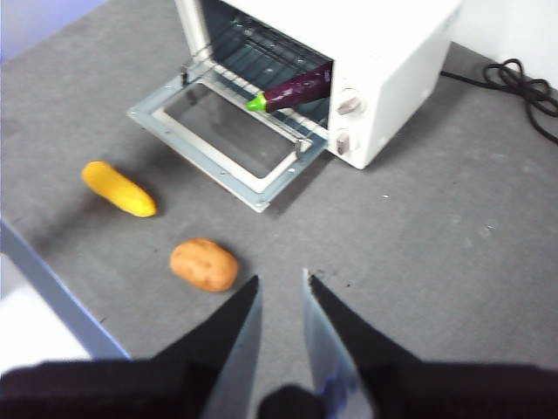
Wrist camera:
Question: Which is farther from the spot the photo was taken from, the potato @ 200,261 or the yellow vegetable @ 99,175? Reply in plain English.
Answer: The yellow vegetable lies farther out.

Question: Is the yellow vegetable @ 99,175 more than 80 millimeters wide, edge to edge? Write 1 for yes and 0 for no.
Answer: 0

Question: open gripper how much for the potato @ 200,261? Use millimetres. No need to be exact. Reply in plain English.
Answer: Close to 58 millimeters.

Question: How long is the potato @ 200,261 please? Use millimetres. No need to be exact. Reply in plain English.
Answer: It's 89 millimeters long.

